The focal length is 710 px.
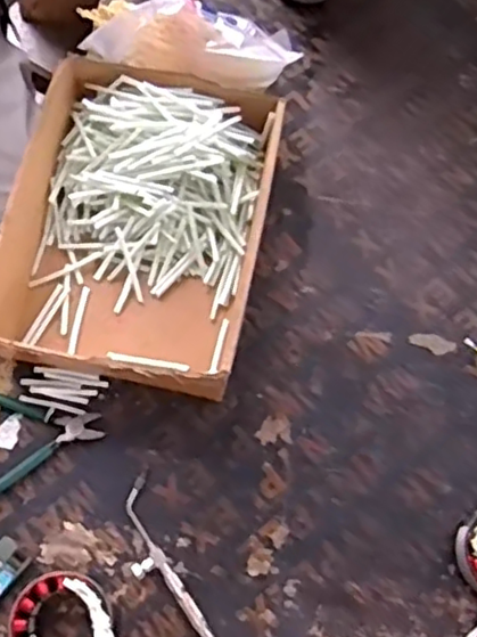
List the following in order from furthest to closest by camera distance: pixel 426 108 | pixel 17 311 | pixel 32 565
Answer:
pixel 426 108 → pixel 17 311 → pixel 32 565

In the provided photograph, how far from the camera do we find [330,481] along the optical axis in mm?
692

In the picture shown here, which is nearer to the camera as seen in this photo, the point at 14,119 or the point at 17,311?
the point at 17,311

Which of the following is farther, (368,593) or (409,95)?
(409,95)

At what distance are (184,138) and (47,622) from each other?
0.485m

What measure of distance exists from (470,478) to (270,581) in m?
0.221

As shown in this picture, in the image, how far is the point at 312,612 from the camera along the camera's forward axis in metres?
0.657

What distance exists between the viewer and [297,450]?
0.703 metres

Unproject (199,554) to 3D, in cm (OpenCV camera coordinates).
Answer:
(-3.7, 22.2, 66.5)

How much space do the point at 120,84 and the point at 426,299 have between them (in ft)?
1.302

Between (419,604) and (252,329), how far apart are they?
1.015 ft

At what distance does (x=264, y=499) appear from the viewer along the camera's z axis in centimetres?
68.9

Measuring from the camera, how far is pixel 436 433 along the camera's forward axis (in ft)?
2.338

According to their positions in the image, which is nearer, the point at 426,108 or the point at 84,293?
the point at 84,293

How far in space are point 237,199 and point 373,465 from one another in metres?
0.306

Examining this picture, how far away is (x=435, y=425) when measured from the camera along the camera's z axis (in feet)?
2.350

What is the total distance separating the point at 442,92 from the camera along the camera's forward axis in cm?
87.0

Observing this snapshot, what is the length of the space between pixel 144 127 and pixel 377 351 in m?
0.335

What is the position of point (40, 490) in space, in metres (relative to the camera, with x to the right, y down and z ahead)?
(-0.191, 0.166, 0.677)

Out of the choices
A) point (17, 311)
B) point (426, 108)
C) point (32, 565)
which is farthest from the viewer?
point (426, 108)

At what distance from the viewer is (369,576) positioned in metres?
0.674

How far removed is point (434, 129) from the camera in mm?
849

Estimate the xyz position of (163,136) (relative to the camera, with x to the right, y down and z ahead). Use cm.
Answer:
(-7.7, -18.6, 72.8)
